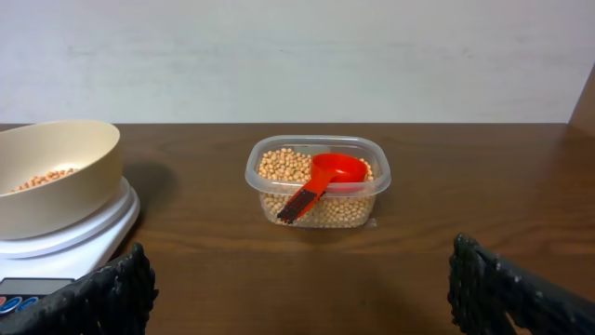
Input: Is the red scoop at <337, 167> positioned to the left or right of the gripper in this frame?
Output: right
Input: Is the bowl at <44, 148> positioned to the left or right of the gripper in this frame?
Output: left
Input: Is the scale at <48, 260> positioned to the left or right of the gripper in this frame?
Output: left
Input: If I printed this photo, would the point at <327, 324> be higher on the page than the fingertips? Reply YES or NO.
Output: NO.
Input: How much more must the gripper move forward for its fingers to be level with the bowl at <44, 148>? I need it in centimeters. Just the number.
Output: 26.7
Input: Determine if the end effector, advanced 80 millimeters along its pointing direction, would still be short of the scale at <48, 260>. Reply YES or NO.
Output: YES.
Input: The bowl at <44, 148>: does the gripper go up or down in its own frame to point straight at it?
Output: down
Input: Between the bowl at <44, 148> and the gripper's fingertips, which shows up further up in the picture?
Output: The bowl at <44, 148>.
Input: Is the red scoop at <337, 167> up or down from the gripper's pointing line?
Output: down
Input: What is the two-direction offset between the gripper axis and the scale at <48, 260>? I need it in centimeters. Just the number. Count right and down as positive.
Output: [-23.9, 13.2]
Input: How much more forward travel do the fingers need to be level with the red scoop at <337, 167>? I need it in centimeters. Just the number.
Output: 24.1
